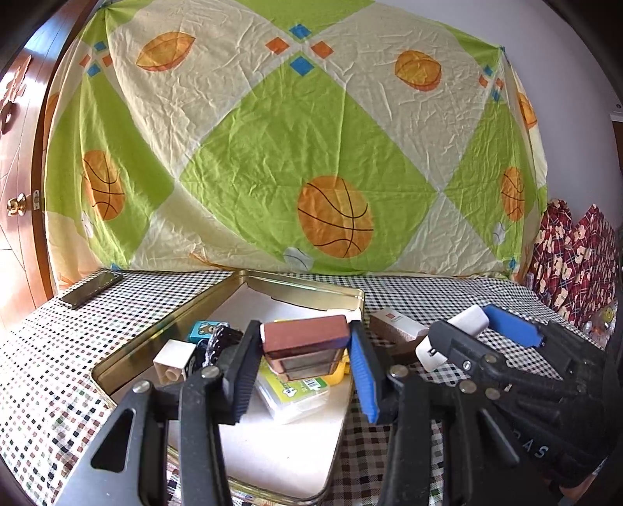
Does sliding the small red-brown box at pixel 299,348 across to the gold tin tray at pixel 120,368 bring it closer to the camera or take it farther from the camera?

farther

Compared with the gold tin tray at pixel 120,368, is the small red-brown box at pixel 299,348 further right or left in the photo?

right

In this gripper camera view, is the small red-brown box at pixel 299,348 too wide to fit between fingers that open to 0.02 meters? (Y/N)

Y

